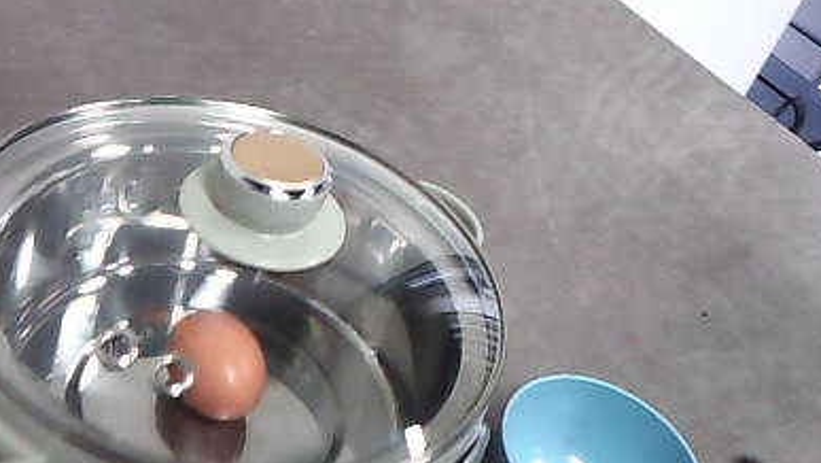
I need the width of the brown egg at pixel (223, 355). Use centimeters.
3.4 cm
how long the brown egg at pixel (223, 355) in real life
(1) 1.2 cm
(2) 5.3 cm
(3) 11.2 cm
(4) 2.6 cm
2
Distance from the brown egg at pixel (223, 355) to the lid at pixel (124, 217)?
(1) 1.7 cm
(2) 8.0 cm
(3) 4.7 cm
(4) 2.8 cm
2
